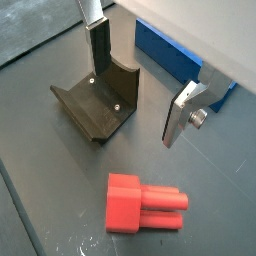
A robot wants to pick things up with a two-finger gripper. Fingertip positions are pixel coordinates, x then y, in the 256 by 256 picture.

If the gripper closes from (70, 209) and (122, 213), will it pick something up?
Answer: No

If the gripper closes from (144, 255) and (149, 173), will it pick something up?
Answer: No

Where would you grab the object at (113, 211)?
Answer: [[100, 201], [147, 205]]

